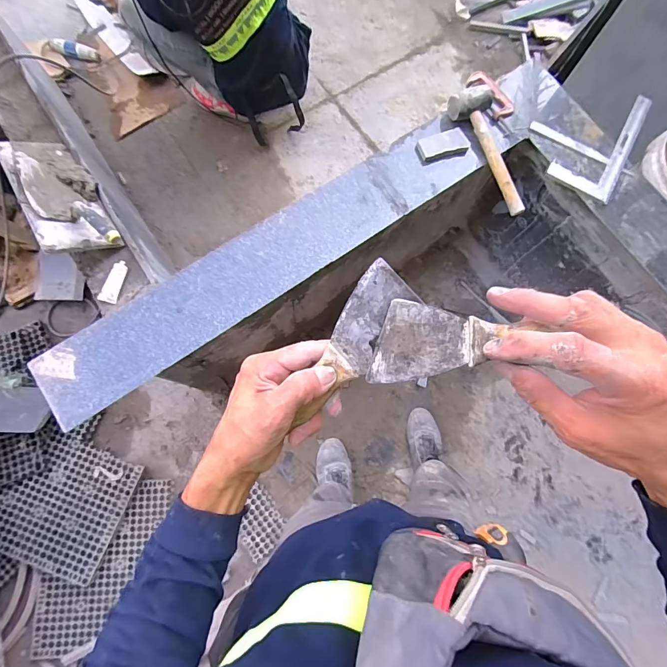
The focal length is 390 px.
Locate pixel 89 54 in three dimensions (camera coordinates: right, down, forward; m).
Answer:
(-1.028, -1.177, 1.636)

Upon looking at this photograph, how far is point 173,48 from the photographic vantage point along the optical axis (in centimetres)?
126.1

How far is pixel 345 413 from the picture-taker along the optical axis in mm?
1455

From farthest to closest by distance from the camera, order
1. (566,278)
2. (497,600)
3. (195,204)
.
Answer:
(195,204)
(566,278)
(497,600)

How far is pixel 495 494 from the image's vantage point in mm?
1414

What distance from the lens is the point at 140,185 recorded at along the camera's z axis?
148.0cm

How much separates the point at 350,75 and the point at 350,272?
38.19 inches

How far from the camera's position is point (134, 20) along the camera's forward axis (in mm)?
1245

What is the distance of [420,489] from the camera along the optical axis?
0.805m

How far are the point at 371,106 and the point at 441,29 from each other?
532mm

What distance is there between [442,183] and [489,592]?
0.957m

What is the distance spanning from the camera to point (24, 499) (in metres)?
1.333

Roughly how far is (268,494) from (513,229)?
1.276m

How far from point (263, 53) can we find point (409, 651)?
1.459 m

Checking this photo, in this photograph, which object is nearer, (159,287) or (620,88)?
(159,287)

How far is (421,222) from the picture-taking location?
4.200 ft

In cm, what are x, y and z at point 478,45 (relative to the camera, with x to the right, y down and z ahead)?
(64.2, -128.0, 172.1)

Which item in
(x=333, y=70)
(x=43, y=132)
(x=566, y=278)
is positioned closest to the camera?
(x=43, y=132)

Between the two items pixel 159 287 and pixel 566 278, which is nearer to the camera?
pixel 159 287

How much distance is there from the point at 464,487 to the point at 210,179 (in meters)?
1.494

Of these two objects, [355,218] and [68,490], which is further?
[68,490]

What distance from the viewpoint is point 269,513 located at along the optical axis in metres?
1.347

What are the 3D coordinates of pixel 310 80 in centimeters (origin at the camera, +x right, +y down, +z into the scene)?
(-9.7, -107.4, 164.6)
